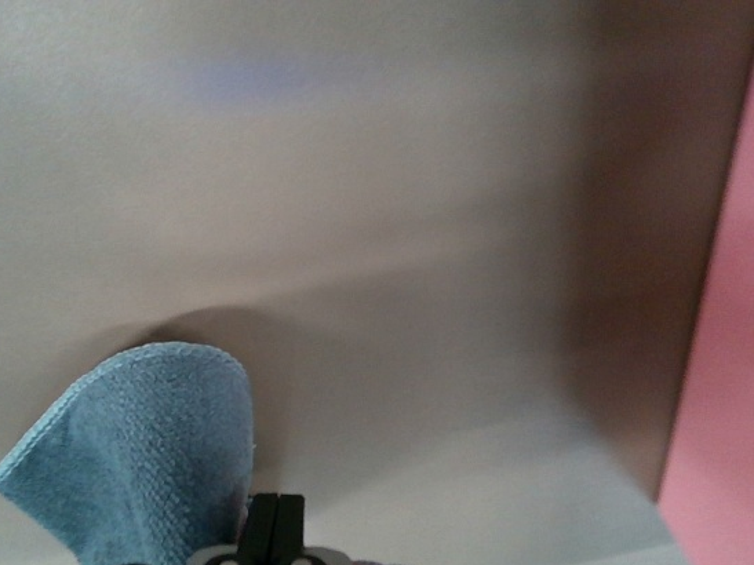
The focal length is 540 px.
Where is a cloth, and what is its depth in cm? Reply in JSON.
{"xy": [141, 447], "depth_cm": 17.0}
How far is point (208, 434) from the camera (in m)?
0.17
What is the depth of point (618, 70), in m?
0.17
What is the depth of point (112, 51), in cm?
15.3
